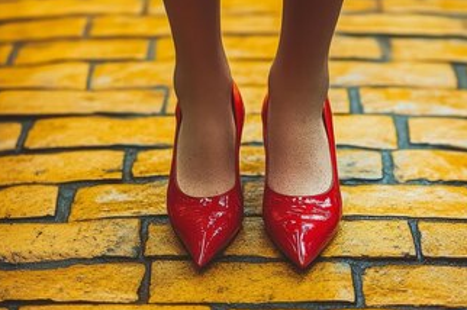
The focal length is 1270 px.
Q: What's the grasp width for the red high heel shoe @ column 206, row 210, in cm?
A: Somewhere near 7.1 cm.
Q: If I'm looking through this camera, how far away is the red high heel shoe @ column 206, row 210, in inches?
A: I'd say 46.6 in.
